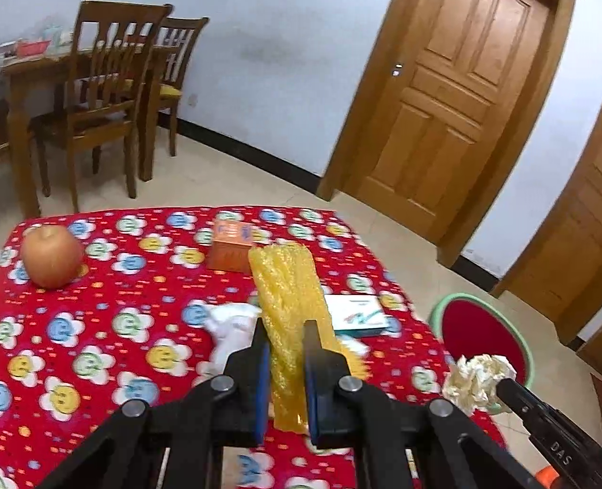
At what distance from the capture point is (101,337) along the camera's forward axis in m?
0.216

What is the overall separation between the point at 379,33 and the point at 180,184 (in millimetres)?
1376

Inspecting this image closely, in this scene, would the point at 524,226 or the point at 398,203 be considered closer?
the point at 524,226

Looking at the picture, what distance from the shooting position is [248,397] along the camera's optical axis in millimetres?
69

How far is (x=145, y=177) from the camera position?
55.11 inches

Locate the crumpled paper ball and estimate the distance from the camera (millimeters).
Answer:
[478, 376], 185 millimeters

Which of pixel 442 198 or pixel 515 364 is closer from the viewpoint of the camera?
pixel 515 364

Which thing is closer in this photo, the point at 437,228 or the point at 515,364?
the point at 515,364

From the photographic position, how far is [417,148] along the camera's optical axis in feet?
5.452

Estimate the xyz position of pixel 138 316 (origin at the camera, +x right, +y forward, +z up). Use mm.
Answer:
(-160, 251, -70)

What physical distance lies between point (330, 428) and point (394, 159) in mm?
1889

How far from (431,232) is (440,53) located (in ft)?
3.848

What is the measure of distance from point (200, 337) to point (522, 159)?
171.5 cm

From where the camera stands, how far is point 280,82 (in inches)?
62.63

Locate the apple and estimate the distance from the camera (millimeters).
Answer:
(51, 257), 214 millimeters

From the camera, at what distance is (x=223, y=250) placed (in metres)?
0.319

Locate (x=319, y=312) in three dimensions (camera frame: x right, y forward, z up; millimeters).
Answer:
(8, 119, -28)

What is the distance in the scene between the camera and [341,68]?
1.420 metres

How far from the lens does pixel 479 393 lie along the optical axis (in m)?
0.183
